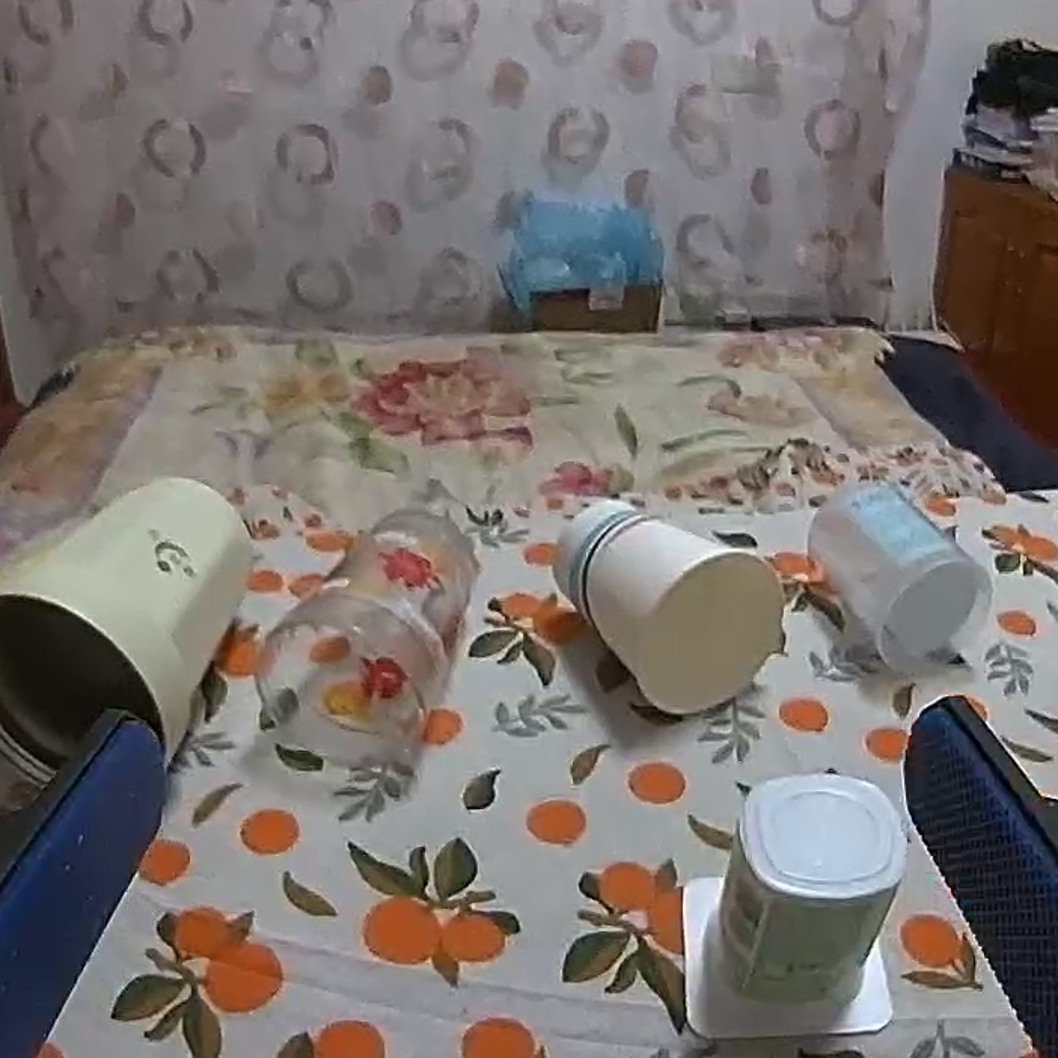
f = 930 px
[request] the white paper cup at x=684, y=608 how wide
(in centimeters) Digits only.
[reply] 6.1
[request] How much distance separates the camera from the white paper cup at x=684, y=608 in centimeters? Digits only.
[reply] 33.9
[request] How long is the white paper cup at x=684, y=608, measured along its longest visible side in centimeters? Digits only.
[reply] 9.9
